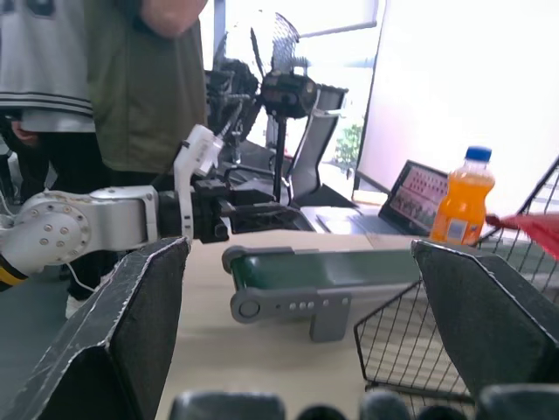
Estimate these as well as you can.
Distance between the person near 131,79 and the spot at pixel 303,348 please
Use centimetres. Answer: about 78.9 cm
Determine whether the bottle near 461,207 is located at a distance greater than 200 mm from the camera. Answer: yes
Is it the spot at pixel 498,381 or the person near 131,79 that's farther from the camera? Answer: the person near 131,79
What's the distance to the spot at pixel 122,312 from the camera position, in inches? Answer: about 2.4 in
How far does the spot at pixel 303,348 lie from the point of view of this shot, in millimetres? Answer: about 385 mm
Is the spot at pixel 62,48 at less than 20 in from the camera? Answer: no
